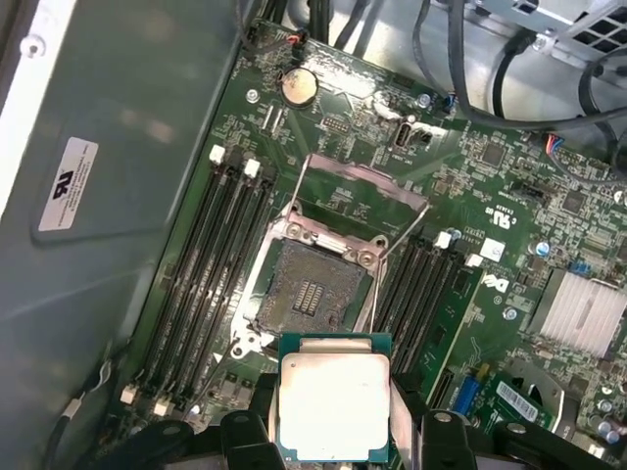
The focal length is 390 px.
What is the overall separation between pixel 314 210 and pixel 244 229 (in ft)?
0.144

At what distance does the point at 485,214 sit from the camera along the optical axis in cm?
23.7

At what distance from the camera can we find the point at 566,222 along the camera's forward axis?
23.9 cm

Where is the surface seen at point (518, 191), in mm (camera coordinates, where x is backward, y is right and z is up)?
(-236, 127, 30)

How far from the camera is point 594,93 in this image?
0.812 feet

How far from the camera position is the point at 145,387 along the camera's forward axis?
0.229 m

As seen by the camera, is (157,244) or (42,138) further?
(157,244)

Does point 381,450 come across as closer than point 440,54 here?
Yes

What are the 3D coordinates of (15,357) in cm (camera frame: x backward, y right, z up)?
(-13.2, -10.2, -4.0)

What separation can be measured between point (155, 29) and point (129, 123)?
0.034 metres

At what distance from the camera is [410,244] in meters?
0.233

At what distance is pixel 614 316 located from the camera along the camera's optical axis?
0.763 ft

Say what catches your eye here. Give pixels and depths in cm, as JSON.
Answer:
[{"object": "dark square socket", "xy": [308, 288], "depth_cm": 23.5}, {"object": "cpu", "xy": [334, 403], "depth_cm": 15.0}]

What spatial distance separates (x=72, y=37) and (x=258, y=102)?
13.8 cm

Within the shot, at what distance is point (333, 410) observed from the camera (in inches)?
5.91

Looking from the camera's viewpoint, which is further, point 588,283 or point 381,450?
point 588,283

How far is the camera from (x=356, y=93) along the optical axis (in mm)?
230

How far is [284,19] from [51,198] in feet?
0.620
